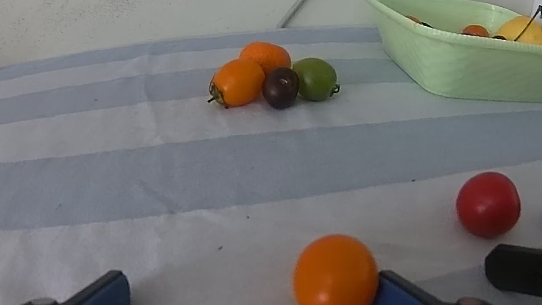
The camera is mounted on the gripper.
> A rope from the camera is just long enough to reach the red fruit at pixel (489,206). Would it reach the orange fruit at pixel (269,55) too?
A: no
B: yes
A
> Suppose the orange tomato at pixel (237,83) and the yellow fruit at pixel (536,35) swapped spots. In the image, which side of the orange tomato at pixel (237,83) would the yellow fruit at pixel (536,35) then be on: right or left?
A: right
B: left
B
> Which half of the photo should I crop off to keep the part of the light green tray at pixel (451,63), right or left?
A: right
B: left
B
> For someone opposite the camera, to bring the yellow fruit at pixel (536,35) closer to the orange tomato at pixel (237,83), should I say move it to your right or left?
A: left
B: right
B
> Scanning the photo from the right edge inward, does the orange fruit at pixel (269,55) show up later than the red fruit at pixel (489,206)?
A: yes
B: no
A
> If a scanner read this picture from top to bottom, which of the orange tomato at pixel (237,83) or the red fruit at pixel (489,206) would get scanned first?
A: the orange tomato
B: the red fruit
A
